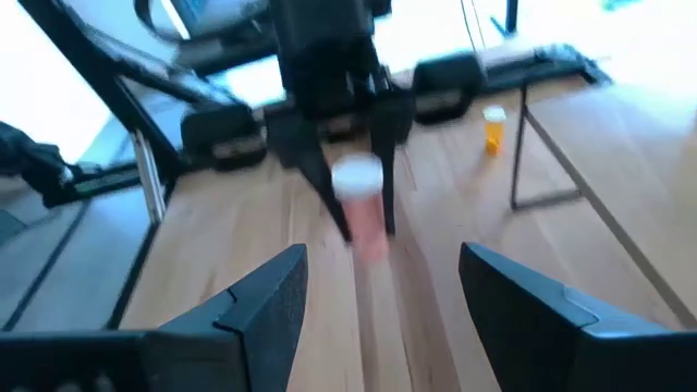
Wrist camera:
Tell me the distance from the camera to the point at (19, 201). Reply in plain English.
That's 2.208 meters.
Tell me the distance from the camera to the point at (545, 299). Reply in plain English.
That's 0.068 meters.
Tell me the distance from the camera to the point at (630, 125). Reply in plain English.
That's 0.279 meters.
Tell me the distance from the camera to the point at (37, 247). Reply in plain English.
That's 1.997 meters.
